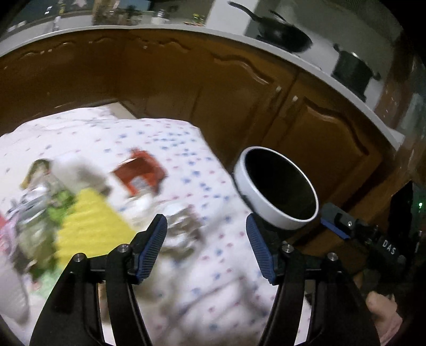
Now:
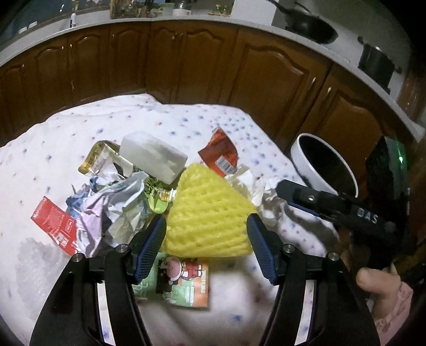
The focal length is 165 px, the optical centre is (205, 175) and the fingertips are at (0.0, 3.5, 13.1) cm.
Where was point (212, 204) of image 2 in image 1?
[88, 231]
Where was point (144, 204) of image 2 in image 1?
[47, 221]
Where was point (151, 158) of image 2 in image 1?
[69, 179]
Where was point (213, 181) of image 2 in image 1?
[96, 208]
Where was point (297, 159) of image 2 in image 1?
[238, 176]
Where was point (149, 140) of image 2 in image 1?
[73, 162]
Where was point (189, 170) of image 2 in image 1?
[80, 196]
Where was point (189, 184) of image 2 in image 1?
[76, 210]
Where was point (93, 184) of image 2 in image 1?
[22, 201]
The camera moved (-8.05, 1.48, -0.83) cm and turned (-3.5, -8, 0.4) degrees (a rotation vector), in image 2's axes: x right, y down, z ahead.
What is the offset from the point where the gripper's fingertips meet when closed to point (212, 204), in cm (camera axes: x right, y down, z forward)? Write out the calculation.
Match in image 1: (88, 231)
Lens distortion: too large to triangulate
Depth ≈ 11.9 cm
Right of the camera = (x − centre x) × depth ÷ focal length = (212 − 205) × 11.9 ÷ 165 = 0.5 cm
Down from the camera = (y − centre y) × depth ÷ focal length = (204 − 175) × 11.9 ÷ 165 = 2.1 cm
Offset = (right, down, depth) − fingertips = (0.5, 2.1, 11.9) − (0.0, 3.5, 13.1) = (0.5, -1.4, -1.2) cm
If I closed now, would that point be between the fingertips? maybe
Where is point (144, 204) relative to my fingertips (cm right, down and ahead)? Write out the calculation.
Match in image 1: (47, 221)
Lens distortion: too large to triangulate
Depth ≈ 11.8 cm
Right of the camera ≈ -4.6 cm
Down from the camera ≈ 2.2 cm
Offset = (right, down, depth) − fingertips = (-4.6, 2.2, 11.8) − (0.0, 3.5, 13.1) = (-4.6, -1.3, -1.3) cm
If I closed now, would that point be between the fingertips? maybe
